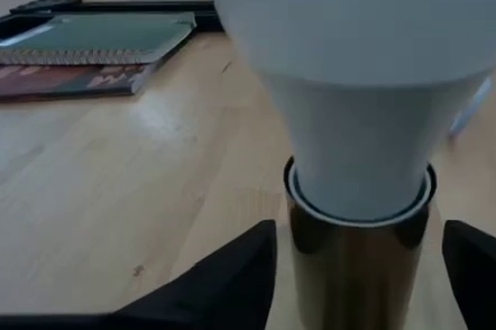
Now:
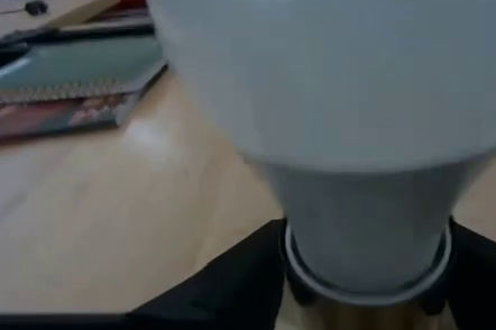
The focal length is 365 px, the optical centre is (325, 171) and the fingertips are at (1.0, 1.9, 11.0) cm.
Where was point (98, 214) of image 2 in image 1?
[108, 171]
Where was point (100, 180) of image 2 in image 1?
[112, 142]
